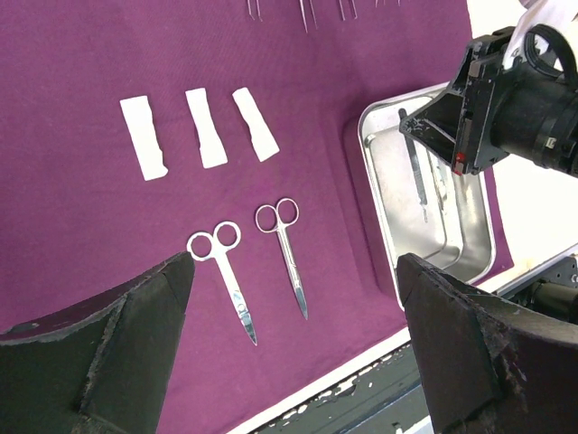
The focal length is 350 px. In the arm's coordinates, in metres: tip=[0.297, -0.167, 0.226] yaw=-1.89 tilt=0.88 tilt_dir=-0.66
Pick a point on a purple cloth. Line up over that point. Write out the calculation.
Purple cloth: at (85, 225)
Spot straight below the gripper: (217, 226)
Gap right in the image: about -0.113 m
Gap up in the image: about 0.005 m
Image right, in the arm's axes = (cos(yaw), sin(yaw)) = (cos(-1.89), sin(-1.89)) = (-0.314, -0.949)
Image up, in the arm's axes = (-sin(yaw), cos(yaw)) = (0.949, -0.314)
Move = gap right * image right + gap up * image up = -0.113 * (-0.314, -0.949) + 0.005 * (0.949, -0.314) = (0.040, 0.106) m
Target = tip + move = (0.297, -0.167) + (0.040, 0.106) = (0.337, -0.061) m
Length of the move = sqrt(0.040^2 + 0.106^2) = 0.113 m
Lined up to begin with (within 0.02 m)? 0.113 >= 0.02, so no
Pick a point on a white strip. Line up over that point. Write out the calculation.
White strip: at (135, 108)
Spot straight below the gripper: (217, 226)
Gap right in the image: about -0.070 m
Gap up in the image: about 0.106 m
Image right, in the arm's axes = (cos(yaw), sin(yaw)) = (cos(-1.89), sin(-1.89)) = (-0.314, -0.949)
Image up, in the arm's axes = (-sin(yaw), cos(yaw)) = (0.949, -0.314)
Move = gap right * image right + gap up * image up = -0.070 * (-0.314, -0.949) + 0.106 * (0.949, -0.314) = (0.123, 0.033) m
Target = tip + move = (0.297, -0.167) + (0.123, 0.033) = (0.420, -0.134) m
Length of the move = sqrt(0.123^2 + 0.033^2) = 0.127 m
Lined up to begin with (within 0.02 m)? 0.127 >= 0.02, so no
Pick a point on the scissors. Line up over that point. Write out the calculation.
Scissors: at (218, 252)
Spot straight below the gripper: (217, 226)
Gap right in the image: about 0.000 m
Gap up in the image: about -0.026 m
Image right, in the arm's axes = (cos(yaw), sin(yaw)) = (cos(-1.89), sin(-1.89)) = (-0.314, -0.949)
Image up, in the arm's axes = (-sin(yaw), cos(yaw)) = (0.949, -0.314)
Move = gap right * image right + gap up * image up = 0.000 * (-0.314, -0.949) + (-0.026) * (0.949, -0.314) = (-0.025, 0.008) m
Target = tip + move = (0.297, -0.167) + (-0.025, 0.008) = (0.272, -0.159) m
Length of the move = sqrt((-0.025)^2 + 0.008^2) = 0.026 m
Lined up to begin with (within 0.02 m)? 0.026 >= 0.02, so no
